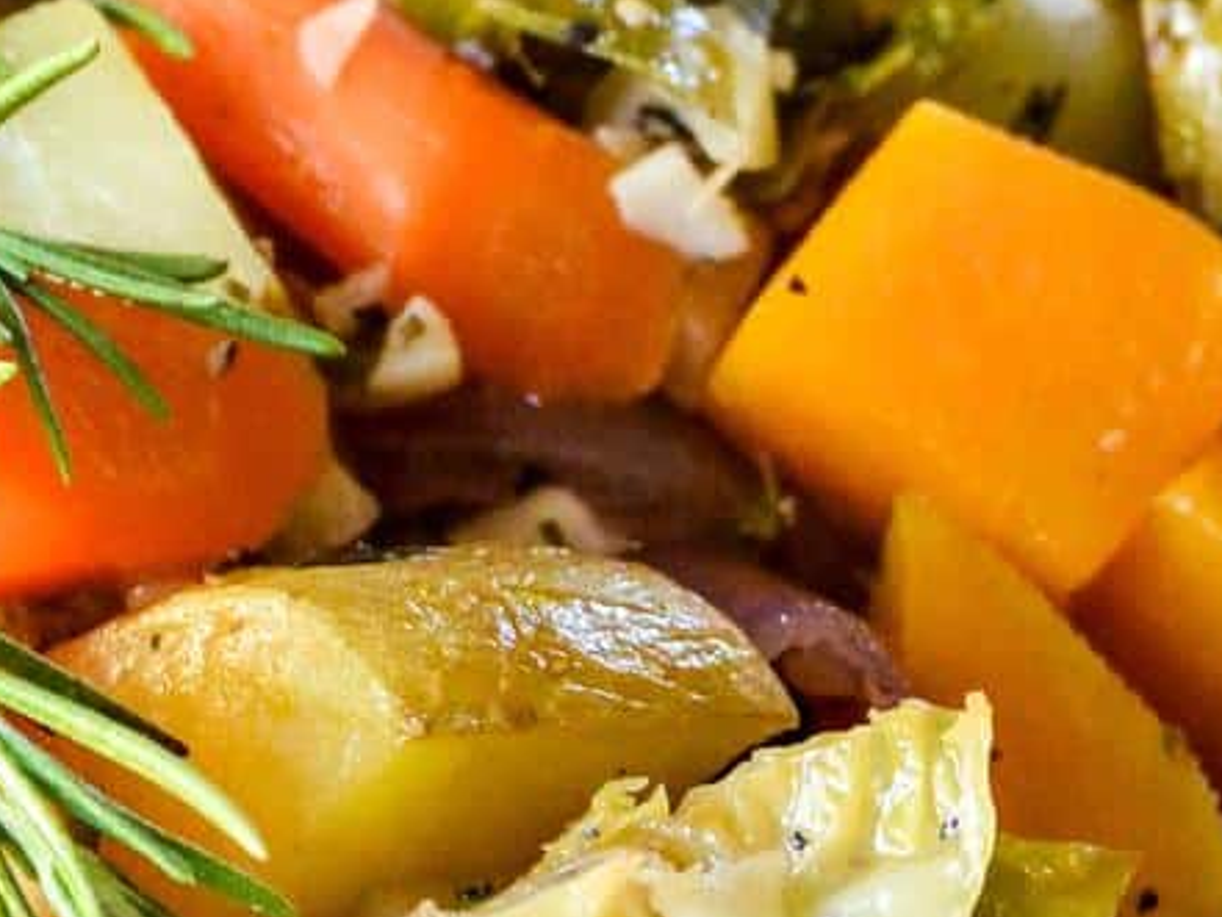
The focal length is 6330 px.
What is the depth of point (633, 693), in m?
0.323
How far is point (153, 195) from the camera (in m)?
0.345
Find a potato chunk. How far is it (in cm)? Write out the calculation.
Pixel: (433, 705)
Edges: (87, 680), (785, 691)
Apparent span = sqrt((785 - 87)**2 + (691 - 680)**2) = 698 px
Physical span ~ 3.5 cm
Distance from the camera = focal length * physical span / apparent span = 6330 * 3.5 / 698 = 31.7 cm
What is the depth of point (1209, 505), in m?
0.356
